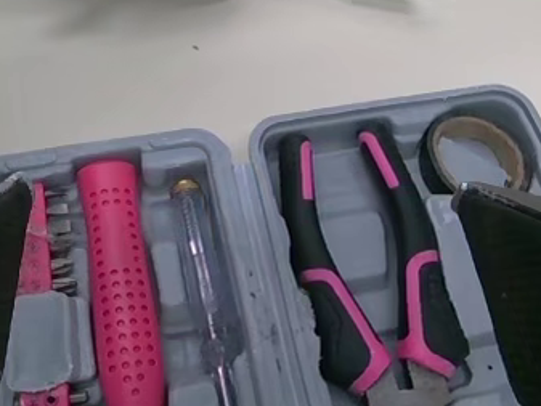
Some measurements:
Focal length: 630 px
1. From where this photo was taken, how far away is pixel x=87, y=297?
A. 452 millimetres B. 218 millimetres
B
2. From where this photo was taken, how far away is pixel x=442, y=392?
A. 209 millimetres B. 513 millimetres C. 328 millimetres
A
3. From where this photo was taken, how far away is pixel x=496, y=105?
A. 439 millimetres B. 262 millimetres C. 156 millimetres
B
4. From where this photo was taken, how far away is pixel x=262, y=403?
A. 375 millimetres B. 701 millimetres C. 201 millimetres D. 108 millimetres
C
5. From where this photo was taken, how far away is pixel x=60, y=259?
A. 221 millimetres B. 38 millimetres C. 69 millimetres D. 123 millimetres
A
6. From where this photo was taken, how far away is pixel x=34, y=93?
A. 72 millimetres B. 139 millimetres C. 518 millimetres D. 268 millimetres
D
